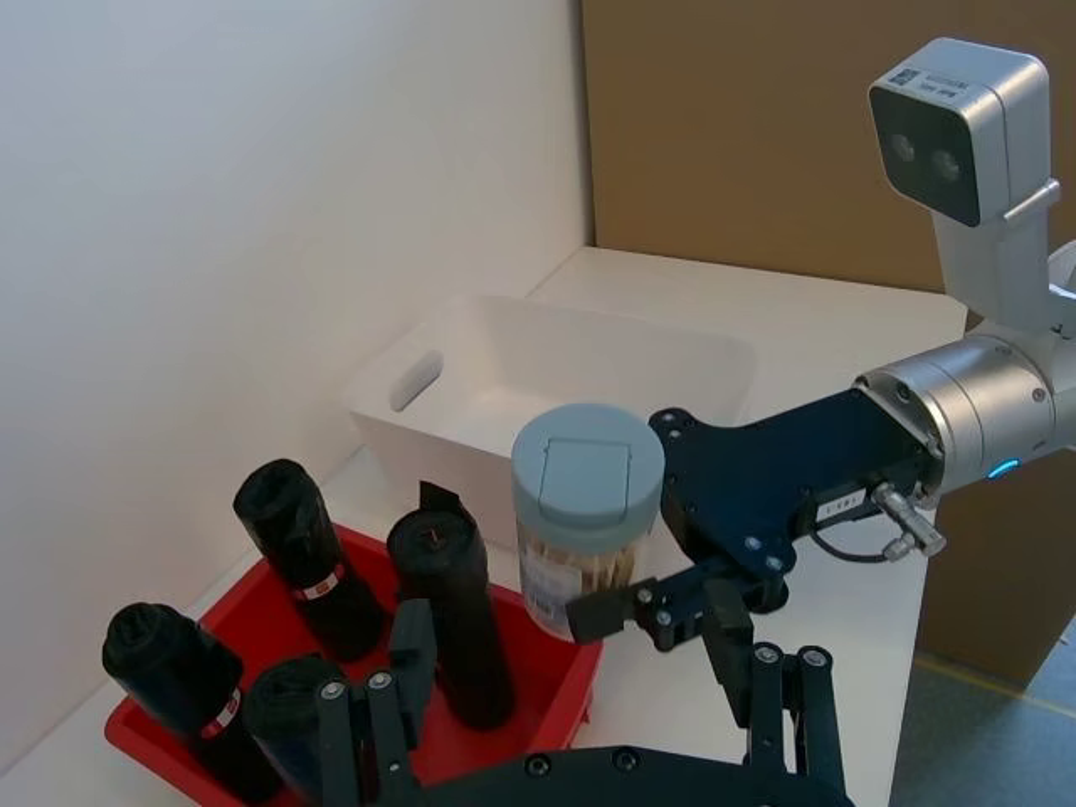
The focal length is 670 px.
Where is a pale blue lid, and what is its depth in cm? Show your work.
Location: (589, 461)
Edge pixels: (587, 404), (587, 553)
Size in pixels = 553 − 404 = 149 px
Physical size ≈ 5.1 cm
Depth = focal length × physical size ÷ size in pixels = 670 × 5.1 ÷ 149 = 22.9 cm
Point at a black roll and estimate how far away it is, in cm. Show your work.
Location: (278, 505)
Edge pixels: (283, 579), (340, 543)
Size in pixels = √((340 − 283)² + (579 − 543)²) = 67 px
Physical size ≈ 3.8 cm
Depth = focal length × physical size ÷ size in pixels = 670 × 3.8 ÷ 67 = 38.0 cm
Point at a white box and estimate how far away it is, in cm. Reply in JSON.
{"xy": [439, 404], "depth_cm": 63.4}
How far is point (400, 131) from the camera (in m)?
0.613
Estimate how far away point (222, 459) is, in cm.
51.5
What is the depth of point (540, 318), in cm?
61.4
